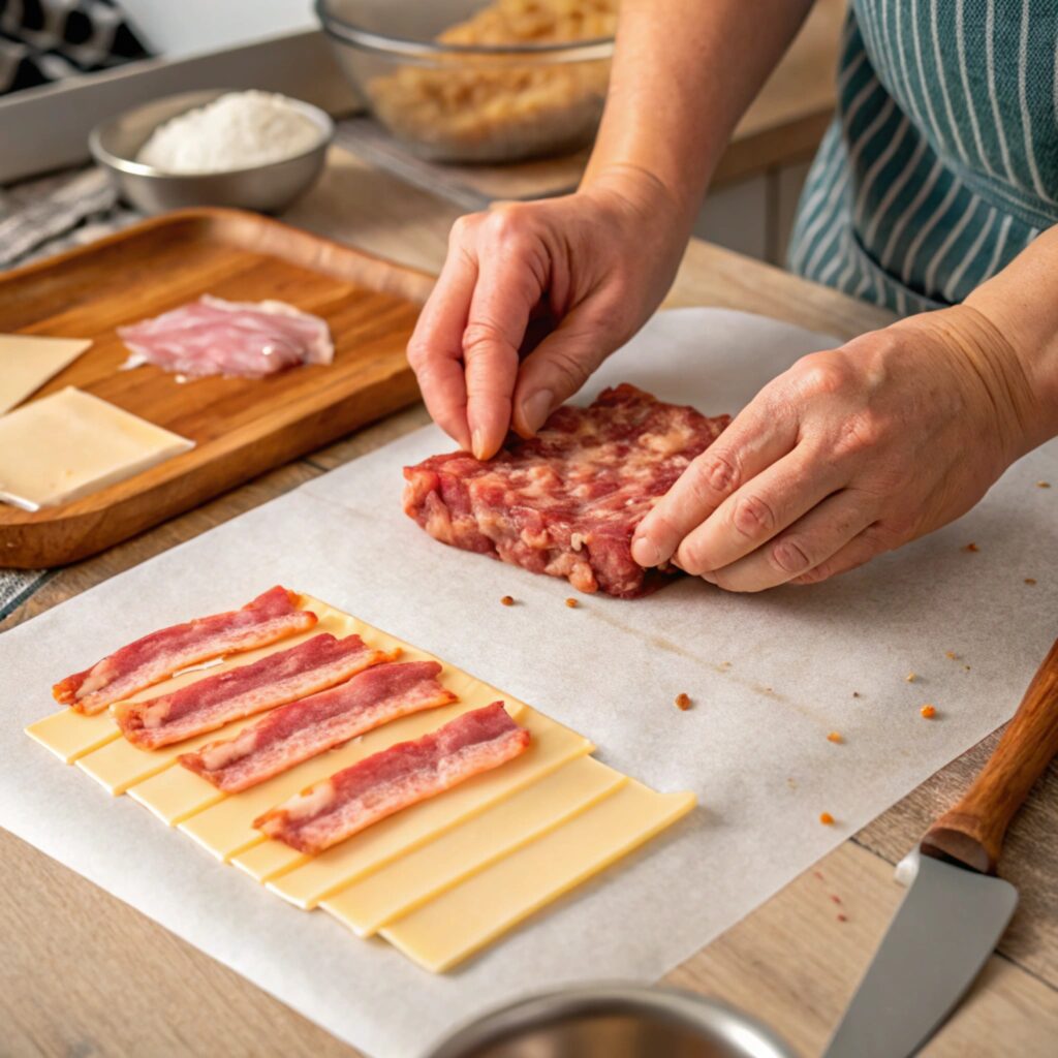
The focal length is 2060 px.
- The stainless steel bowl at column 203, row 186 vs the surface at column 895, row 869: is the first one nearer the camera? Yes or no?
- No.
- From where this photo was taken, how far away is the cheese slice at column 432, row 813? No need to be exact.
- 610 mm.
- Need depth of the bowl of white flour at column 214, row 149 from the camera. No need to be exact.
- 946 mm.
